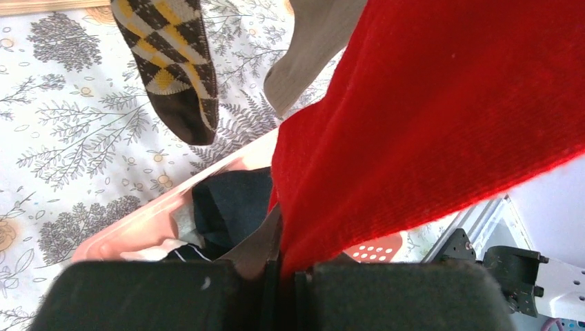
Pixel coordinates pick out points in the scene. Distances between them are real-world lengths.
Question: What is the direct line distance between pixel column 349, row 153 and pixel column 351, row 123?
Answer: 0.9 centimetres.

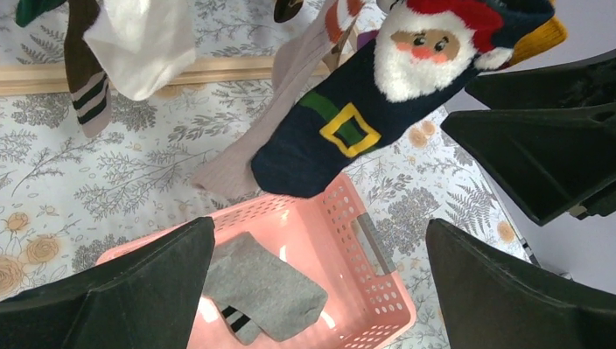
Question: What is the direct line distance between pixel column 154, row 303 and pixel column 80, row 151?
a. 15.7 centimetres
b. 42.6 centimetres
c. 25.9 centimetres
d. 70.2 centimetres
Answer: b

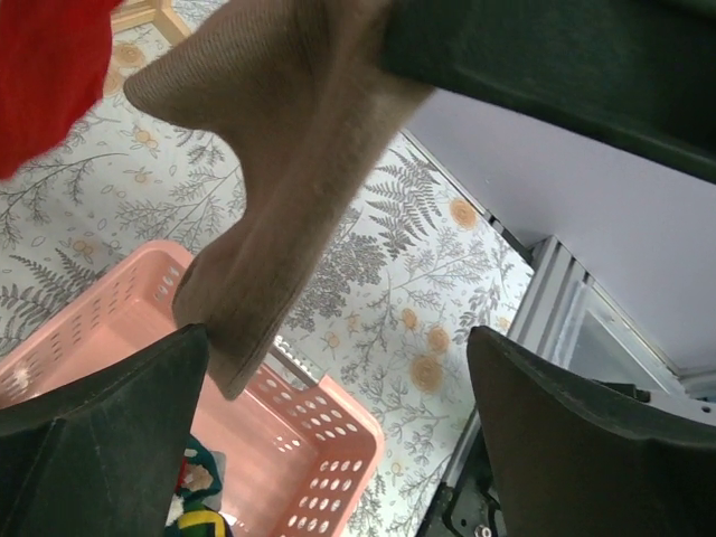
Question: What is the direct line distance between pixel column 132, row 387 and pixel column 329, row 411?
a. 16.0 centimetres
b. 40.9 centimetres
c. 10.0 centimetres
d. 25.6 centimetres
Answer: d

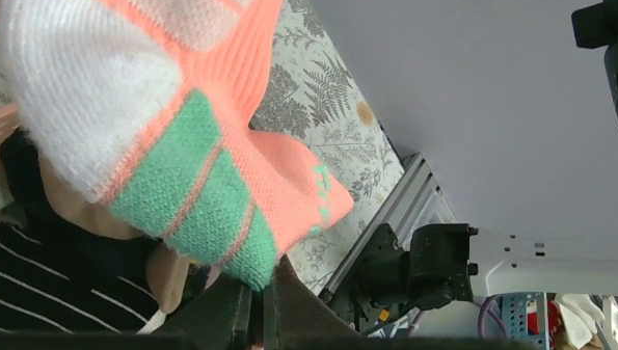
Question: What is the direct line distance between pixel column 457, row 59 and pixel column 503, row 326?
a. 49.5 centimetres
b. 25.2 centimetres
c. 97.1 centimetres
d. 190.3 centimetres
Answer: a

